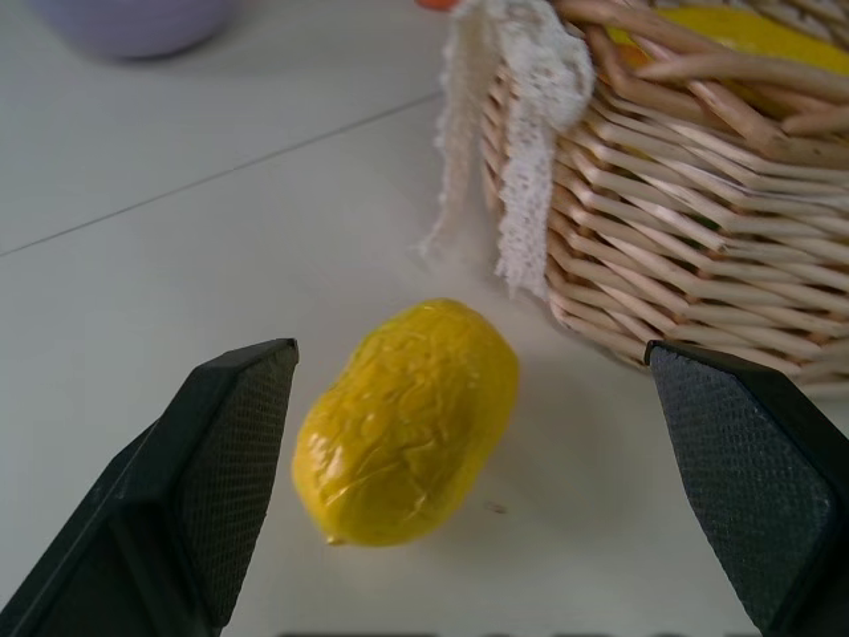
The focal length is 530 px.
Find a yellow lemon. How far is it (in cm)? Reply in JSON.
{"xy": [395, 443], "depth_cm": 12.8}
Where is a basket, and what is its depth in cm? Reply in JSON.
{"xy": [699, 211], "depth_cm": 13.0}
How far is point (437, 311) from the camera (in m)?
0.156
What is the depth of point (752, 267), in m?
0.135
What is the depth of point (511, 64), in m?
0.138
